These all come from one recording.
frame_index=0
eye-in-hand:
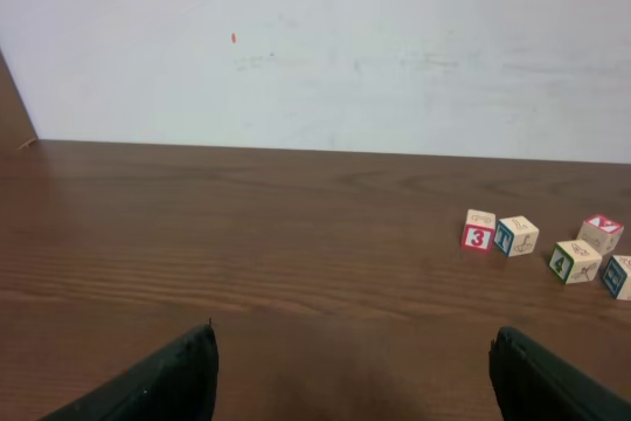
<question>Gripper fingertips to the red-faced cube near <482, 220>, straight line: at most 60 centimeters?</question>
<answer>Yes.</answer>
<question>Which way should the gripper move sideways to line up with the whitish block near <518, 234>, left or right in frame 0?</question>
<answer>Right.</answer>
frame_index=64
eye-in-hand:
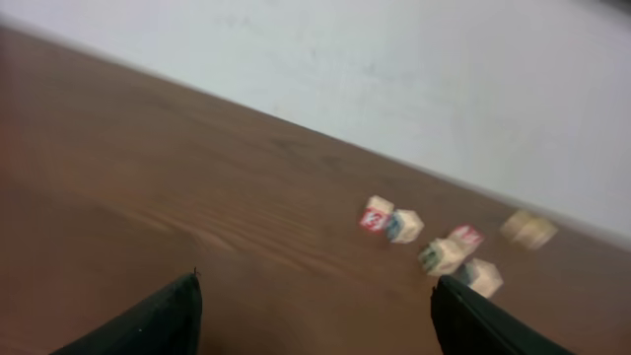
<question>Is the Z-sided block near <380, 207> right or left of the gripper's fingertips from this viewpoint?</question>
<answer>Right.</answer>
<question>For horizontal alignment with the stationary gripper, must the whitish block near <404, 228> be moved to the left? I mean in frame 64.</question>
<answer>Yes.</answer>
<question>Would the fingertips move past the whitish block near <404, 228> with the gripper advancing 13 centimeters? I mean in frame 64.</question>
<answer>No.</answer>
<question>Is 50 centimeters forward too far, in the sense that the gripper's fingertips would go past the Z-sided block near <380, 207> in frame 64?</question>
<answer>Yes.</answer>
